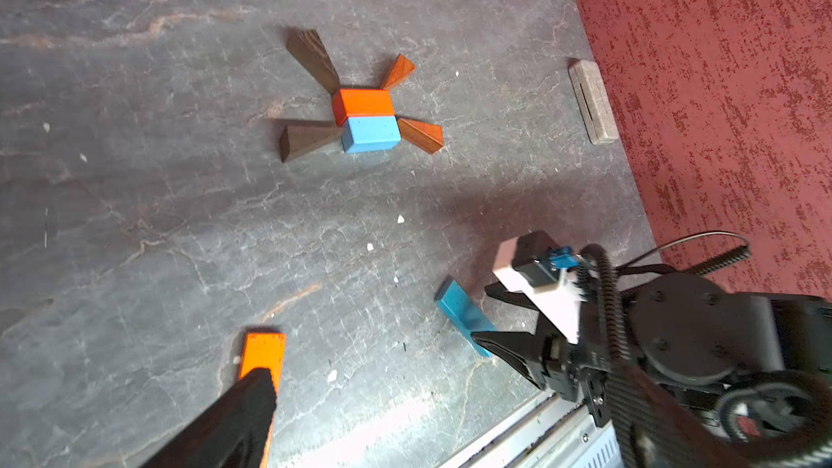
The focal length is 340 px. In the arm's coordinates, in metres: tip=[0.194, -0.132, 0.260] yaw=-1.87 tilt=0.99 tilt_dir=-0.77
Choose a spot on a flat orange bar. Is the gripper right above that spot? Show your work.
Flat orange bar: pixel (263, 356)
Spot straight below the gripper: (275, 348)
Error right in the image ~ -0.008 m
Error up in the image ~ -0.006 m
Image right, in the arm's axes = (cos(yaw), sin(yaw)) = (cos(-1.87), sin(-1.87)) = (-0.295, -0.956)
Image up, in the arm's axes = (-sin(yaw), cos(yaw)) = (0.956, -0.295)
Move = error right * image right + error up * image up = -0.008 * (-0.295, -0.956) + (-0.006) * (0.956, -0.295) = (-0.003, 0.009) m
New position = tip + move = (0.194, -0.132) + (-0.003, 0.009) = (0.191, -0.123) m
Length of the move = sqrt((-0.003)**2 + 0.009**2) = 0.009 m
Lined up (within 0.02 m)? 0.009 < 0.02, so yes
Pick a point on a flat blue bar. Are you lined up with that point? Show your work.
Flat blue bar: pixel (461, 313)
Spot straight below the gripper: (275, 348)
Error right in the image ~ 0.191 m
Error up in the image ~ 0.029 m
Image right, in the arm's axes = (cos(yaw), sin(yaw)) = (cos(-1.87), sin(-1.87)) = (-0.295, -0.956)
Image up, in the arm's axes = (-sin(yaw), cos(yaw)) = (0.956, -0.295)
Move = error right * image right + error up * image up = 0.191 * (-0.295, -0.956) + 0.029 * (0.956, -0.295) = (-0.029, -0.191) m
New position = tip + move = (0.194, -0.132) + (-0.029, -0.191) = (0.165, -0.323) m
Length of the move = sqrt((-0.029)**2 + (-0.191)**2) = 0.193 m
Lined up (within 0.02 m)? 0.193 >= 0.02, so no
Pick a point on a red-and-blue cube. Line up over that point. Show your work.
Red-and-blue cube: pixel (367, 119)
Spot straight below the gripper: (275, 348)
Error right in the image ~ 0.055 m
Error up in the image ~ 0.211 m
Image right, in the arm's axes = (cos(yaw), sin(yaw)) = (cos(-1.87), sin(-1.87)) = (-0.295, -0.956)
Image up, in the arm's axes = (-sin(yaw), cos(yaw)) = (0.956, -0.295)
Move = error right * image right + error up * image up = 0.055 * (-0.295, -0.956) + 0.211 * (0.956, -0.295) = (0.185, -0.115) m
New position = tip + move = (0.194, -0.132) + (0.185, -0.115) = (0.379, -0.247) m
Length of the move = sqrt(0.185**2 + (-0.115)**2) = 0.218 m
Lined up before moving (within 0.02 m)? 0.218 >= 0.02, so no
